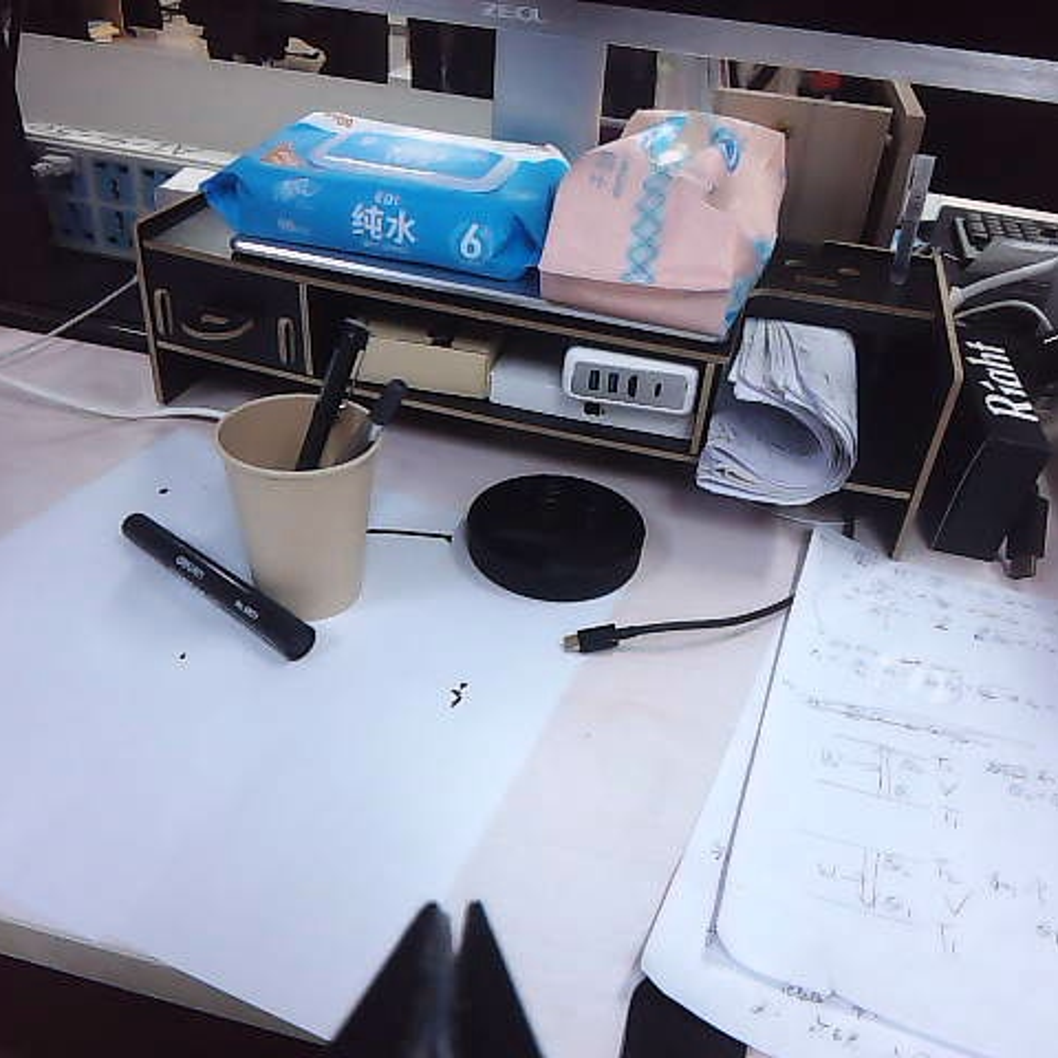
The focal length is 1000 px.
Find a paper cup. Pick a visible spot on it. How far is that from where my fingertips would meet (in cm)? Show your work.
Where the fingertips would meet: pixel (461, 916), depth ≈ 9.6 cm
Paper cup: pixel (300, 516), depth ≈ 45.6 cm
Forward = object depth − fingertip depth = 45.6 − 9.6 = 36.0 cm
Right of the fingertips ≈ -10.7 cm
Down from the fingertips ≈ -4.1 cm
Straight-line distance = √(forward² + right² + down²) = √(36.0² + (-10.7)² + (-4.1)²) = 37.8 cm
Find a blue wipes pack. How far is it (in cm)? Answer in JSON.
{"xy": [358, 186], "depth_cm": 56.3}
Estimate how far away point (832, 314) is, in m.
0.62
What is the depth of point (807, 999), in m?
0.35
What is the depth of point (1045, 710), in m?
0.49
